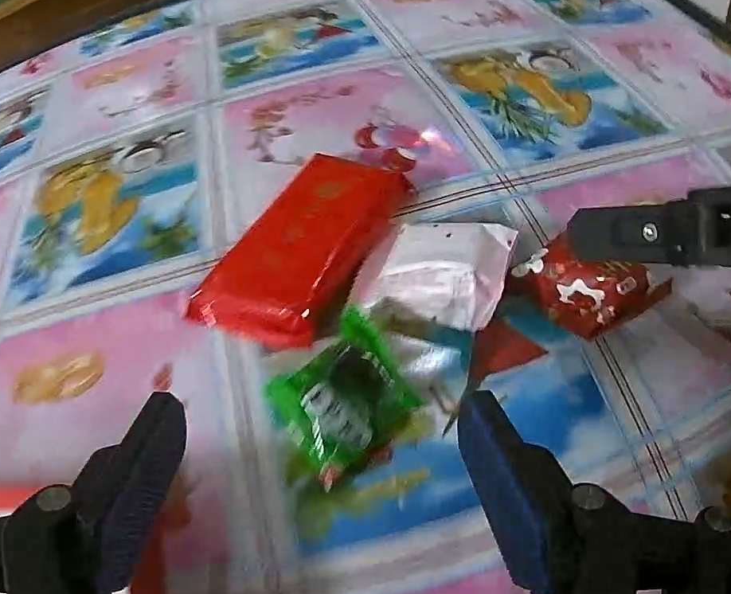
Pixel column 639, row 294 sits 6 inches from the camera.
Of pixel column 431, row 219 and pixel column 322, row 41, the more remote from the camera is pixel column 322, row 41.
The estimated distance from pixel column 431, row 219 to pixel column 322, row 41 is 8 inches.
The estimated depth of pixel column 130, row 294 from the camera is 9 inches.
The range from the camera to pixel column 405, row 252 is 8 inches.
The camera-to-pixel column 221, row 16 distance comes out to 16 inches.
